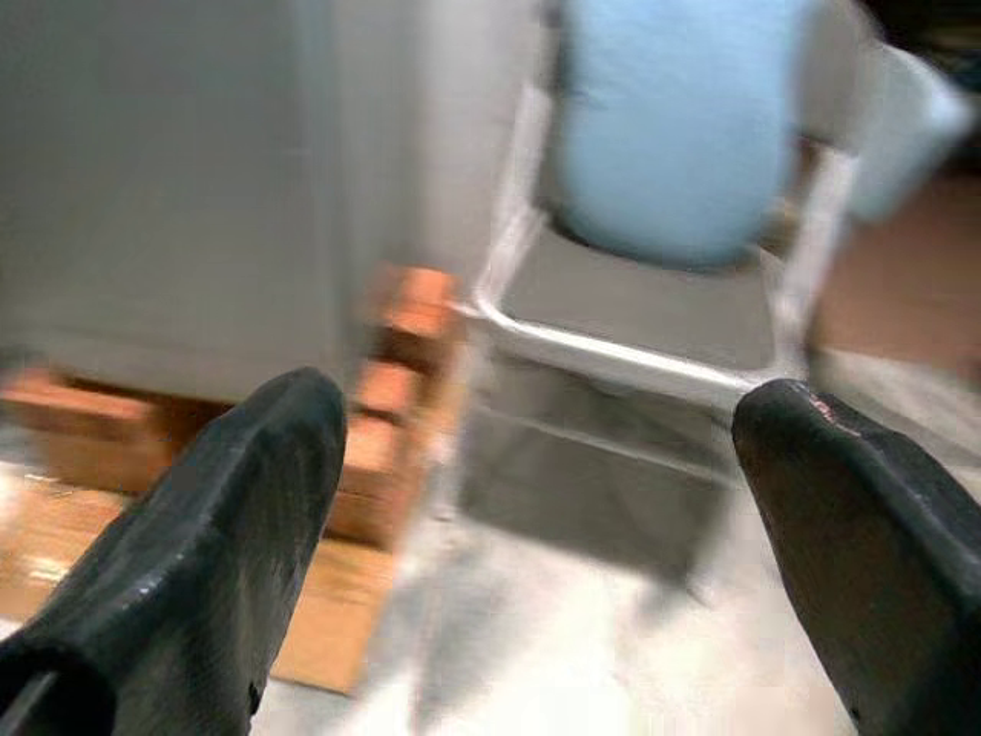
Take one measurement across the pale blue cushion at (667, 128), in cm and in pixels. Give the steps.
Physical span ≈ 29.4 cm
Edge pixels: (560, 122), (792, 137)
Apparent span = √((792 - 560)² + (137 - 122)²) = 232 px
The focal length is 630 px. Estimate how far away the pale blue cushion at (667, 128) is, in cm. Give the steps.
Depth = focal length × physical span / apparent span = 630 × 29.4 / 232 = 79.8 cm
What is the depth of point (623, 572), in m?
0.935
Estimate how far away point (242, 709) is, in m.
0.070
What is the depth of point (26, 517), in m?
0.939
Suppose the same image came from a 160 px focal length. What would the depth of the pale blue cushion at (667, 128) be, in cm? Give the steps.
Depth = focal length × physical span / apparent span = 160 × 29.4 / 232 = 20.3 cm
